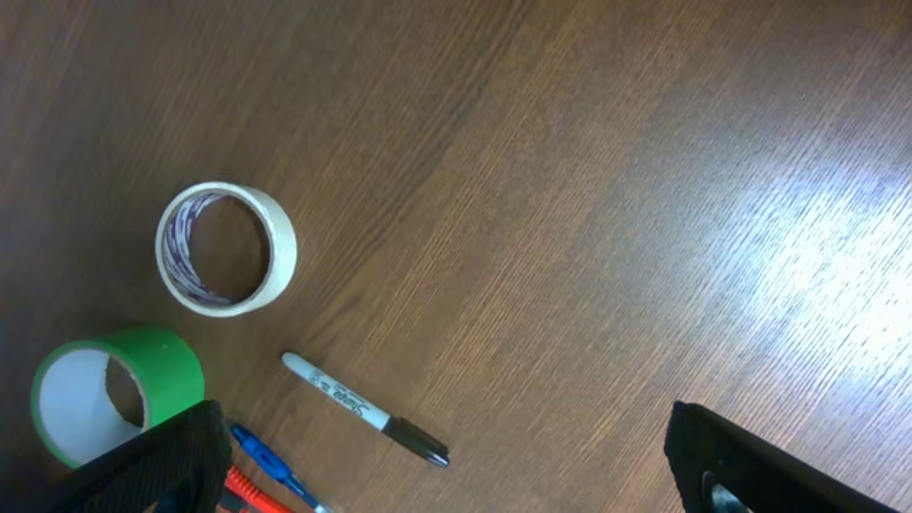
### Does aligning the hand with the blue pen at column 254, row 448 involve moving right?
no

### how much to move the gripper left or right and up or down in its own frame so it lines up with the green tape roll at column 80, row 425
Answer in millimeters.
It's 263 mm left and 172 mm down in the gripper's frame.

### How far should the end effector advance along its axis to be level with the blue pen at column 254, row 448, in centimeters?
It's 17 cm.

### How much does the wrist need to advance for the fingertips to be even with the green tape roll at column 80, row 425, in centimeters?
Something like 17 cm.

